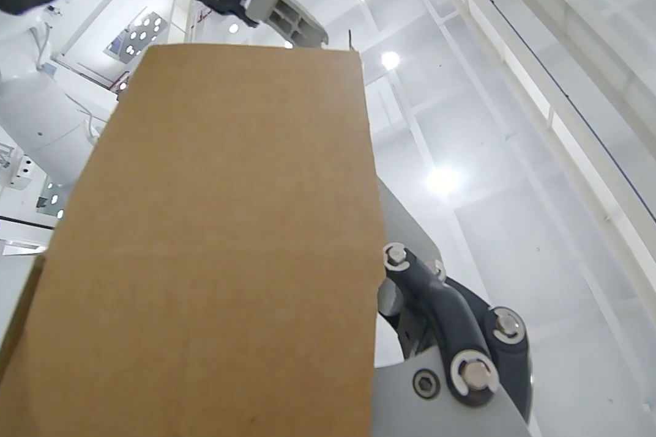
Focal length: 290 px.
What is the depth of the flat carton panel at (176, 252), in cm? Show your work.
Actual size ~ 7.0 cm
Edge pixels: (49, 246), (381, 262)
Size in pixels = sqrt((381 - 49)**2 + (262 - 246)**2) = 332 px
Depth = focal length * actual size / size in pixels = 290 * 7.0 / 332 = 6.1 cm
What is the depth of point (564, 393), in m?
3.032
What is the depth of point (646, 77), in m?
3.431
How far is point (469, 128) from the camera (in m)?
5.187
